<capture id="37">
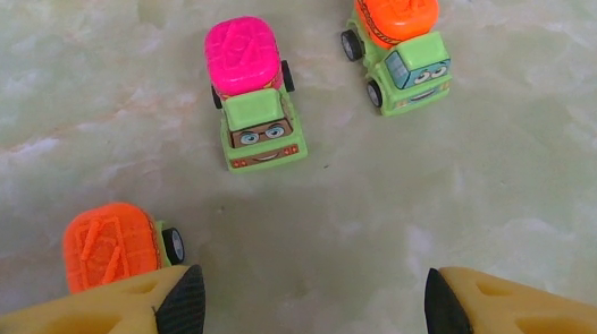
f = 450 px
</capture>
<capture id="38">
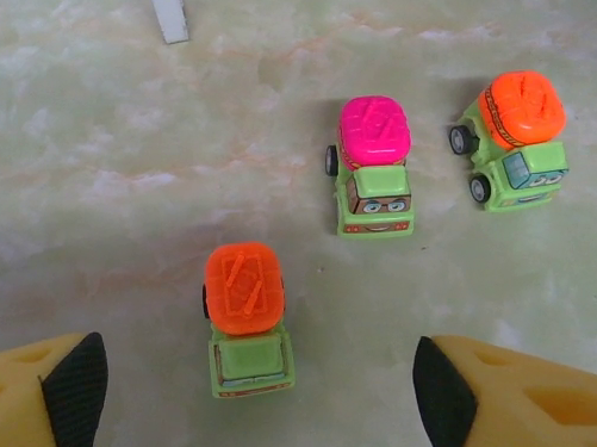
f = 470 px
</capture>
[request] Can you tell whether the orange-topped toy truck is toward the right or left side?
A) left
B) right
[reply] B
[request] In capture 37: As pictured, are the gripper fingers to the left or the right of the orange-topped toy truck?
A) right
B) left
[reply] A
